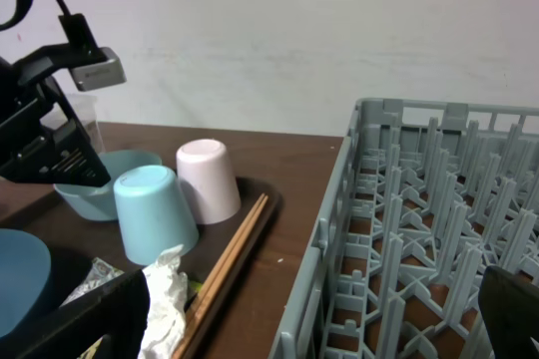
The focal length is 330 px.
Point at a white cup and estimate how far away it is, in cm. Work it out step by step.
Position in the image: (204, 166)
Endpoints: (195, 141), (219, 220)
Size in the image = sqrt((219 - 195)^2 + (220 - 141)^2) = 83 px
True size: about 9.8 cm
Distance from the camera = focal length * true size / size in the image = 330 * 9.8 / 83 = 39.0 cm
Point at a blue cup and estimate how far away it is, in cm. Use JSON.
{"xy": [157, 225], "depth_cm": 31.5}
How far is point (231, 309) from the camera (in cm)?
28.5
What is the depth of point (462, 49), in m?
0.516
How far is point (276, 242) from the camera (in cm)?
36.2
